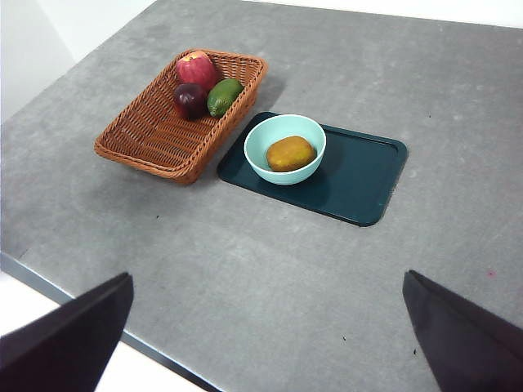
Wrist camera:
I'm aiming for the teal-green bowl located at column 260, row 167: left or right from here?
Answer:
Left.
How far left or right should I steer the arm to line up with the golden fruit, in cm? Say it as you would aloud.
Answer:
Right: four centimetres.
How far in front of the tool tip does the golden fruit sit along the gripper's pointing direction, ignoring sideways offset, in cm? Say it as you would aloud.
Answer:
Forty-two centimetres.
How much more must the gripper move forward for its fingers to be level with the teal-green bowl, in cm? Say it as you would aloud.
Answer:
Forty-three centimetres.
